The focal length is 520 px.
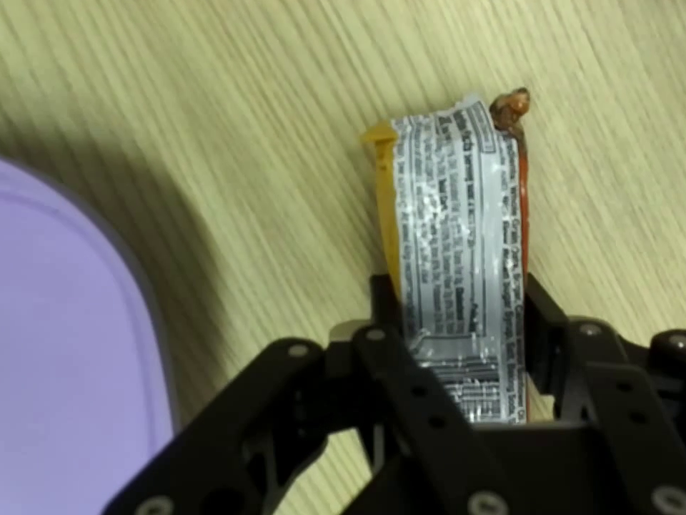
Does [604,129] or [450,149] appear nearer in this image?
[450,149]

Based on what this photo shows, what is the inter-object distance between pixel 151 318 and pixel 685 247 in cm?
17.3

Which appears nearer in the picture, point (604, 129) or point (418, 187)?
point (418, 187)

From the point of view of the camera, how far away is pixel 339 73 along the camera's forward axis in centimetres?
16.1

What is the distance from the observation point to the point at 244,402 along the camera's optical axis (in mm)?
102

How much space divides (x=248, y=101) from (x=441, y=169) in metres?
0.067

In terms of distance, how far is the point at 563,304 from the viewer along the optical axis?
0.179m

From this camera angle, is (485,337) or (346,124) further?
(346,124)

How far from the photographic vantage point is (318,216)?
17.3cm

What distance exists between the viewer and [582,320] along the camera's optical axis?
126mm

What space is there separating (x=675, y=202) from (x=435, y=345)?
97 mm

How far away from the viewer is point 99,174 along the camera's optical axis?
0.170 meters

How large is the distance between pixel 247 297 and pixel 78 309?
57 mm

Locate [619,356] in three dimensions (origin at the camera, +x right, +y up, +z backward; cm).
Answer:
(5.8, -2.1, -10.9)

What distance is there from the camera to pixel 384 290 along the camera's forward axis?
15.6 cm

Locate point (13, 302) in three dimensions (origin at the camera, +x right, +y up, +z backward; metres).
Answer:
(-0.111, -0.015, -0.180)

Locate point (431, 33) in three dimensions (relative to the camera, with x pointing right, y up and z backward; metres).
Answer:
(0.027, 0.068, -0.158)

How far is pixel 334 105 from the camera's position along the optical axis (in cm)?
16.3

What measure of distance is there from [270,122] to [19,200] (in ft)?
0.276

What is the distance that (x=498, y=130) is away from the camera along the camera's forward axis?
0.453 ft

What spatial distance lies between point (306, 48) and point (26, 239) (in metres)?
0.110
